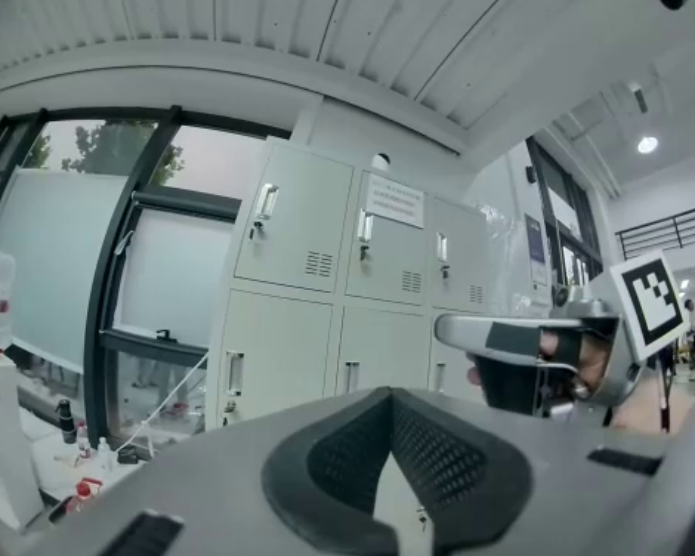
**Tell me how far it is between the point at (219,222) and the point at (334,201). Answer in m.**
0.953 m or so.

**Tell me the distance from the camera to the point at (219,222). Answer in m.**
That's 1.270 m.

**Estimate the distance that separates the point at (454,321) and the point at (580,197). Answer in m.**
roughly 5.987 m

